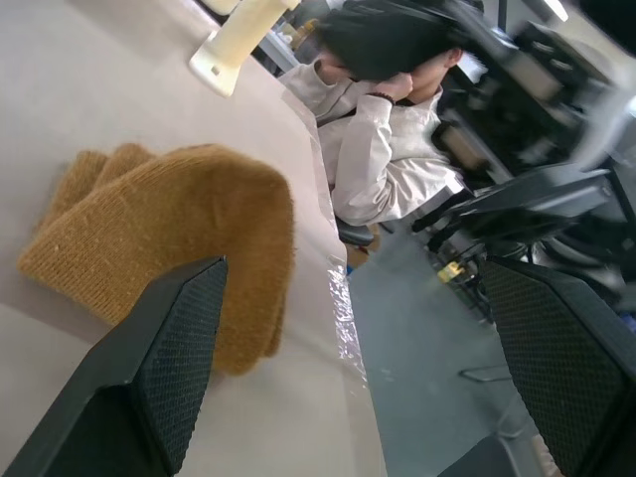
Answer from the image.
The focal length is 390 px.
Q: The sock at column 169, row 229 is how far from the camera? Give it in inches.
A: It's 5.9in away.
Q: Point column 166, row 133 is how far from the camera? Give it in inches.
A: It's 9.9in away.
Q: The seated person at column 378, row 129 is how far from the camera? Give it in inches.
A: It's 33.7in away.
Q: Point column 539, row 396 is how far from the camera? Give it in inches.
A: It's 2.9in away.
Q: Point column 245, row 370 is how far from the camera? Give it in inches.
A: It's 6.1in away.
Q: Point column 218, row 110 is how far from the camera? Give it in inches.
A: It's 13.5in away.
